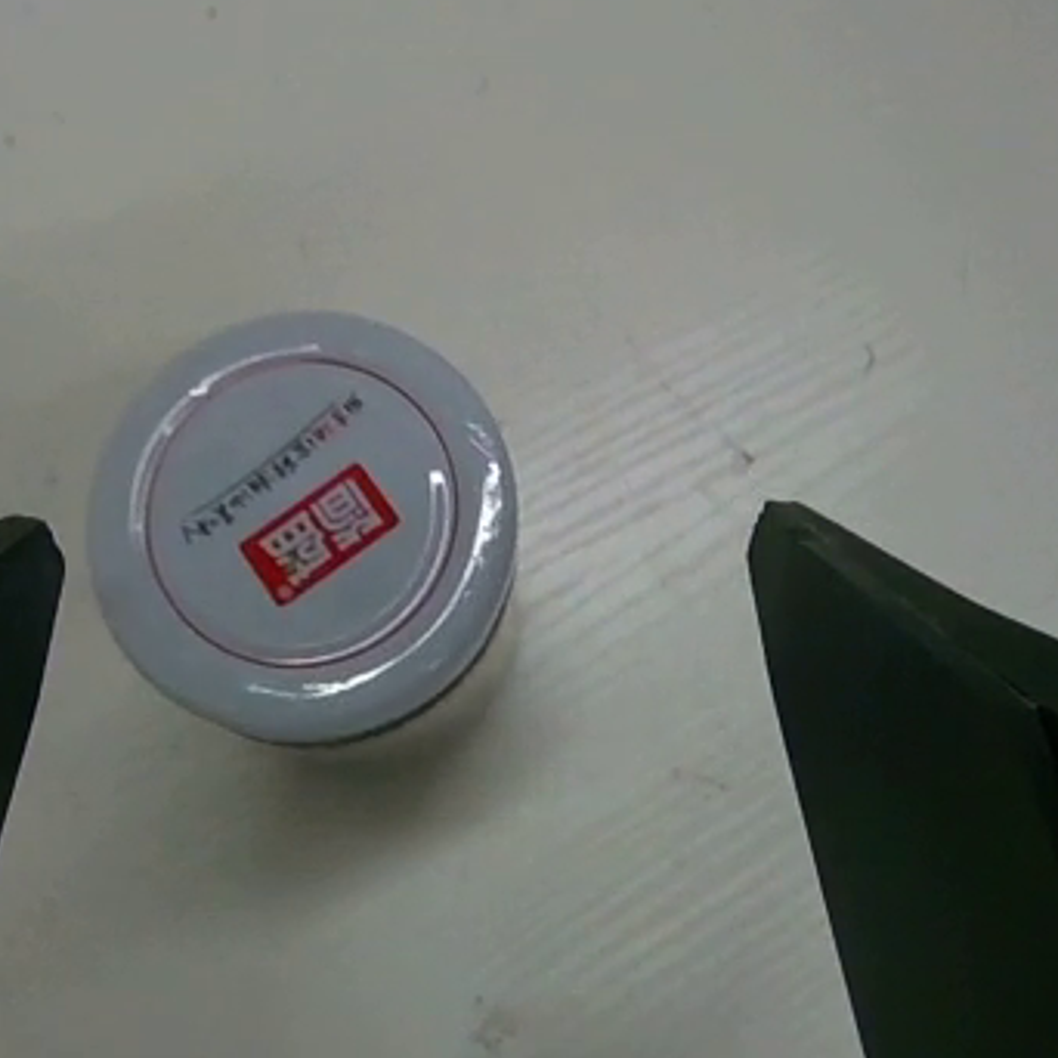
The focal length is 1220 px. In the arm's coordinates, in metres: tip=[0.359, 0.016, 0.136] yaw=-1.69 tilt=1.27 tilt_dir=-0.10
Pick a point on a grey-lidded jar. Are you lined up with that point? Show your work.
Grey-lidded jar: pixel (301, 539)
Going straight down, the gripper lands at: (416, 575)
Gap right in the picture ≈ -0.016 m
Gap up in the picture ≈ 0.005 m
Picture right, in the arm's axes = (cos(yaw), sin(yaw)) = (cos(-1.69), sin(-1.69)) = (-0.119, -0.993)
Picture up, in the arm's axes = (-sin(yaw), cos(yaw)) = (0.993, -0.119)
Move = gap right × picture right + gap up × picture up = -0.016 × (-0.119, -0.993) + 0.005 × (0.993, -0.119) = (0.007, 0.015) m
New position = tip + move = (0.359, 0.016) + (0.007, 0.015) = (0.366, 0.031) m
Distance to move = √(0.007² + 0.015²) = 0.017 m
Lined up (within 0.02 m)? 0.017 < 0.02, so yes
